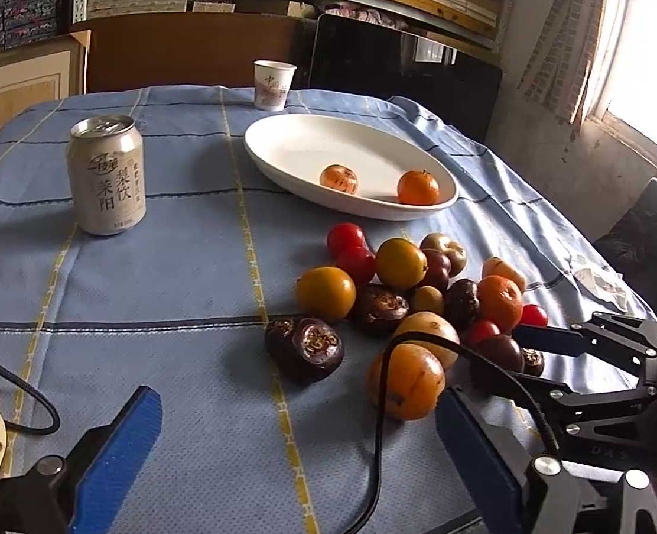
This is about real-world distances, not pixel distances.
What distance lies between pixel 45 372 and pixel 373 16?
1679 millimetres

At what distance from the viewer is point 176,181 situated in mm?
348

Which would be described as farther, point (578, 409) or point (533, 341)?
point (533, 341)

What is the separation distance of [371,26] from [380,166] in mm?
1098

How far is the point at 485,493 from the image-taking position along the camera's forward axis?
0.071 metres

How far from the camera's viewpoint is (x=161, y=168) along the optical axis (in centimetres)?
36.5

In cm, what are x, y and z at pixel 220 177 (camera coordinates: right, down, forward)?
(-11.3, -9.7, 36.9)

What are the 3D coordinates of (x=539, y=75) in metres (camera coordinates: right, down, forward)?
(1.000, -0.907, 1.324)

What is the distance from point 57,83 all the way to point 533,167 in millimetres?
2056

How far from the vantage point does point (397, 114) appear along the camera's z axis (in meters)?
0.725

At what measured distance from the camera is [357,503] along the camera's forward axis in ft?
0.482

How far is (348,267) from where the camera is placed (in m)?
0.269

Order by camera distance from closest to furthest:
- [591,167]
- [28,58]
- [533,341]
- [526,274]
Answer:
[533,341]
[526,274]
[28,58]
[591,167]

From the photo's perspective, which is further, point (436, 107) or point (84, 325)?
point (436, 107)

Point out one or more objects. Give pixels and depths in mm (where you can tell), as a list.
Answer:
- black cable (380,436)
- paper cup (274,84): 559 mm
- drink can (107,175): 229 mm

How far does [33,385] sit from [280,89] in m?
0.570

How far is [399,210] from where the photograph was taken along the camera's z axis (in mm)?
329

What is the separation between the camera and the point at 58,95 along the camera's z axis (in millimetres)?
931
